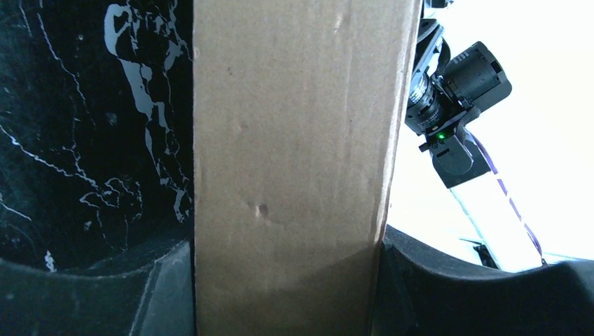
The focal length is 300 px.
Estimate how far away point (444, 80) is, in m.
0.36
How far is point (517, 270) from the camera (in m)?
0.45
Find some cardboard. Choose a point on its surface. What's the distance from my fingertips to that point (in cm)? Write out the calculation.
Where the fingertips would meet: at (286, 207), depth ≈ 14.9 cm
Cardboard: at (302, 62), depth ≈ 7.9 cm
Forward = object depth - fingertip depth = 7.9 - 14.9 = -7.0 cm
Right of the fingertips ≈ 0.5 cm
Down from the fingertips ≈ -4.6 cm
Distance = √(forward² + right² + down²) = √((-7.0)² + 0.5² + (-4.6)²) = 8.4 cm
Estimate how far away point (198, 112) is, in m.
0.08
